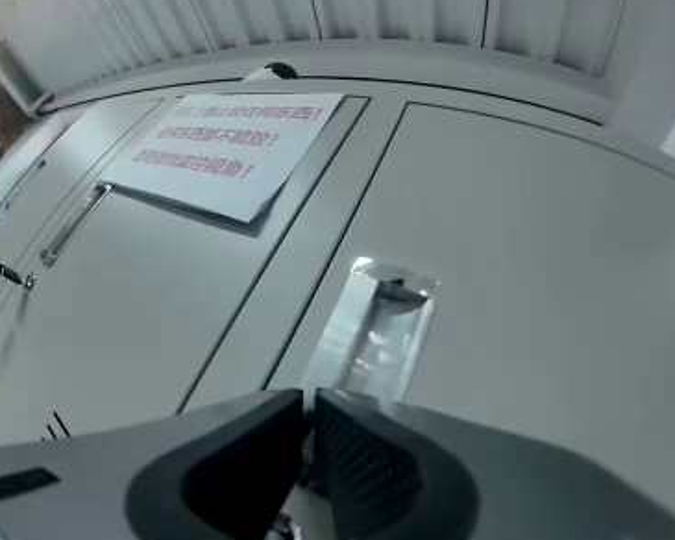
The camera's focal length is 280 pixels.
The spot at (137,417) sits 11.4 centimeters from the camera.
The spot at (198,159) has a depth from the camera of 20.1 centimeters.
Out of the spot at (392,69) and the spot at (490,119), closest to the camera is the spot at (490,119).
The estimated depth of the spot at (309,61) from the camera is 101.7 centimeters.
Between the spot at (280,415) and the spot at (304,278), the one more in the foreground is the spot at (280,415).
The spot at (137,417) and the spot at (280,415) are 8.6 centimeters apart.
